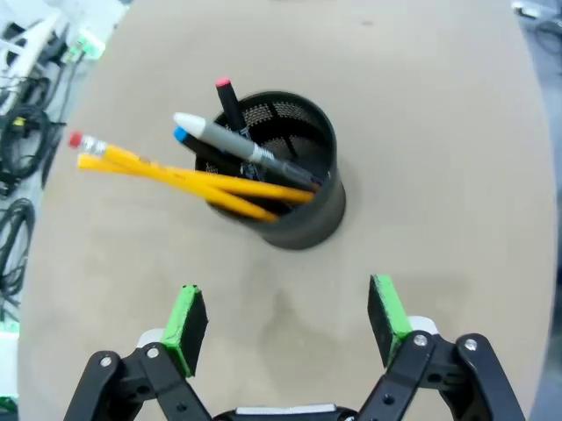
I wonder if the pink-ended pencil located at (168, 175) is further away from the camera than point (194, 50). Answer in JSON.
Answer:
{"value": false}
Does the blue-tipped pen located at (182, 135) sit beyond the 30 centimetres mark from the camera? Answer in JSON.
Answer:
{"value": false}
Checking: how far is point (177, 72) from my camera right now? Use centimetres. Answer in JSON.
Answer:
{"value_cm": 34.1}
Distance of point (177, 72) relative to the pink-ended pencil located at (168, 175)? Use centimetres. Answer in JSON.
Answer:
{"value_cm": 25.8}
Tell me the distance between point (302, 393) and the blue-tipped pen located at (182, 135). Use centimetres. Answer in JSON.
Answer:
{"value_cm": 20.6}
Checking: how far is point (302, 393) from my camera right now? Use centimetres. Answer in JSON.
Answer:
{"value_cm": 22.5}
